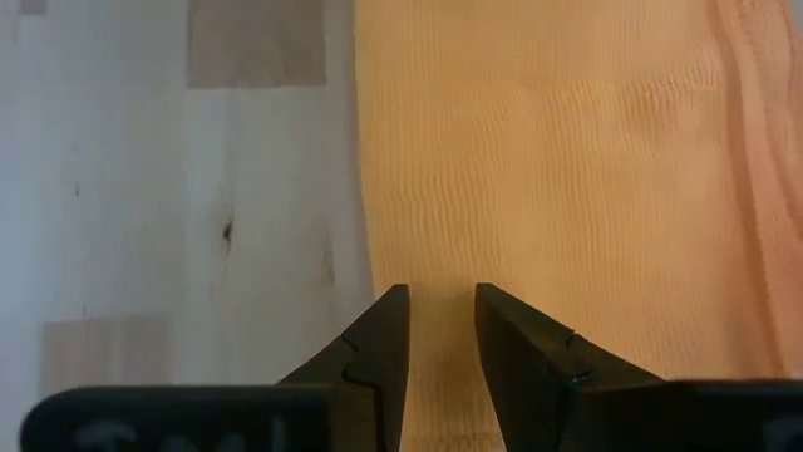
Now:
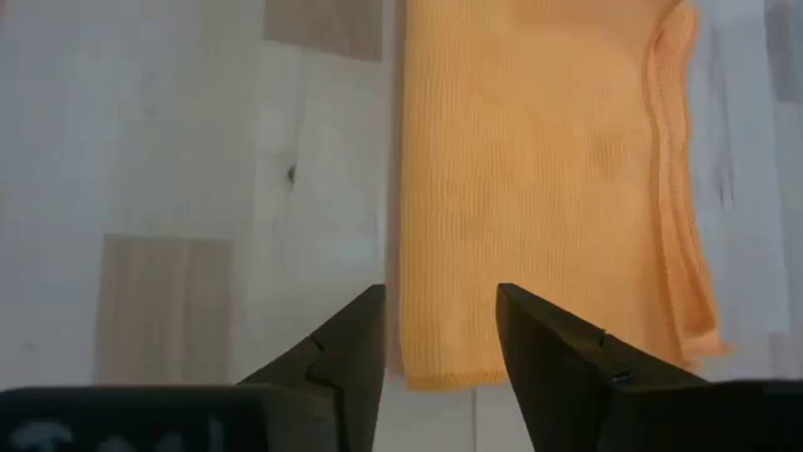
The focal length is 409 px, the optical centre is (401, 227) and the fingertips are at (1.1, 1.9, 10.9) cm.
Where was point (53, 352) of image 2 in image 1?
out of view
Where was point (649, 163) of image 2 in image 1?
[725, 112]
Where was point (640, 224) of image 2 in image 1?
[718, 199]
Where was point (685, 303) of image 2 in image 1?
[797, 306]
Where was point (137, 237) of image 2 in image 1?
[71, 321]
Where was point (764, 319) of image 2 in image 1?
out of view
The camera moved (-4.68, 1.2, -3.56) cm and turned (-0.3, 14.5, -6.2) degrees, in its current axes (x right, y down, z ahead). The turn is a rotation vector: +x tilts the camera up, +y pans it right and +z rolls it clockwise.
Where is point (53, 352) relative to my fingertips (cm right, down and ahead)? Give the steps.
Match in image 1: out of view, so can't triangulate
Estimated depth ≈ 11.9 cm
Right of the camera ≈ -10.3 cm
Down from the camera ≈ 3.7 cm
From the fingertips = (right, down, depth) - fingertips = (-10.3, 3.7, 11.9) - (1.1, 1.9, 10.9) = (-11.4, 1.8, 1.0) cm
If I closed now, would that point be between the fingertips? no
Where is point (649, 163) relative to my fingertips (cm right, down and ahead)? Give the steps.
Match in image 1: (725, 112)
Lens distortion: small
Without the rotation = (725, 112) rotated by (0.3, -14.5, 6.2) degrees = (591, 152)
Disparity in x = 591 - 649 = -58 px
Pixels from centre = 591 - 401 = 190 px
Depth = (focal length · move right - pixels from centre · move ahead) / disparity = (409 · (-4.68) - 190 · (-3.56)) / (-58) = (-1914.12 - (-676.4)) / (-58) = -1237.72 / (-58) = 21.3 cm
Right of the camera ≈ 13.1 cm
Down from the camera ≈ -3.4 cm
From the fingertips = (right, down, depth) - fingertips = (13.1, -3.4, 21.3) - (1.1, 1.9, 10.9) = (12.0, -5.3, 10.4) cm
If I closed now, would that point be between the fingertips? no
